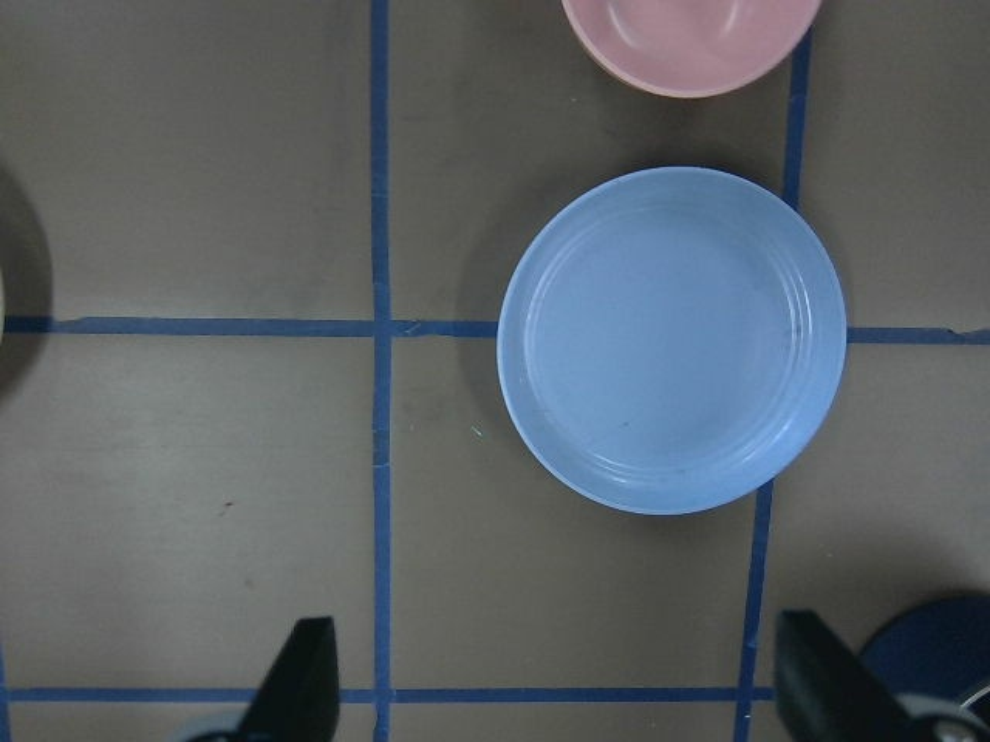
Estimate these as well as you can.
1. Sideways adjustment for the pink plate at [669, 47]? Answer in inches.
Right by 3in.
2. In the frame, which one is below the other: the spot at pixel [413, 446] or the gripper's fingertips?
The gripper's fingertips.
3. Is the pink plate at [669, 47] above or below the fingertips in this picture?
Above.
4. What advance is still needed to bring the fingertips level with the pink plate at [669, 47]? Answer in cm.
26cm.
